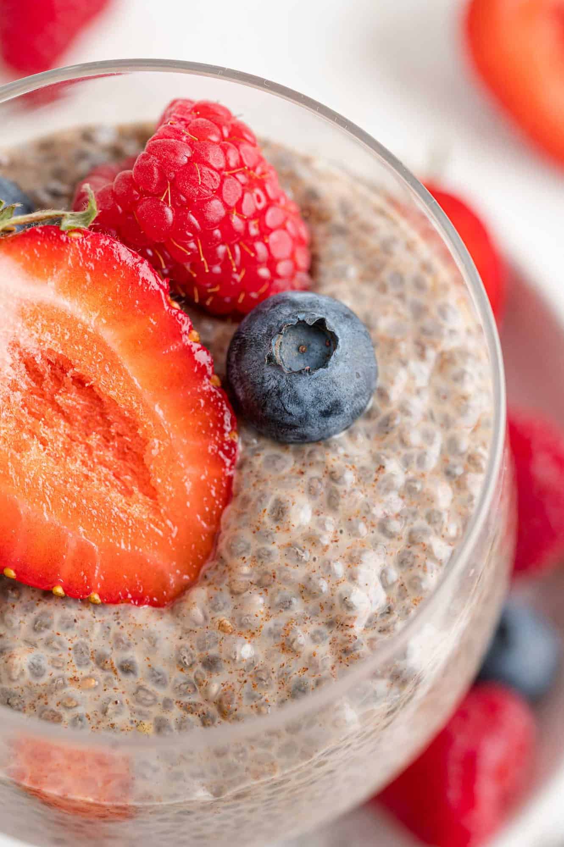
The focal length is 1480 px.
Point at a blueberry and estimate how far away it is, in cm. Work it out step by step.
Pixel: (301, 367)
Edge pixels: (288, 291), (313, 440)
Apparent size = sqrt((313 - 288)^2 + (440 - 291)^2) = 151 px
True size ≈ 1.5 cm
Distance = focal length * true size / apparent size = 1480 * 1.5 / 151 = 14.7 cm
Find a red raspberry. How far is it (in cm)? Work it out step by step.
Pixel: (205, 210)
Edge pixels: (142, 152), (300, 288)
Apparent size = sqrt((300 - 142)^2 + (288 - 152)^2) = 208 px
True size ≈ 2.1 cm
Distance = focal length * true size / apparent size = 1480 * 2.1 / 208 = 14.9 cm
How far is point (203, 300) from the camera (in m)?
0.156
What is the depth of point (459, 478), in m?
0.154
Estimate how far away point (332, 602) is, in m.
0.146
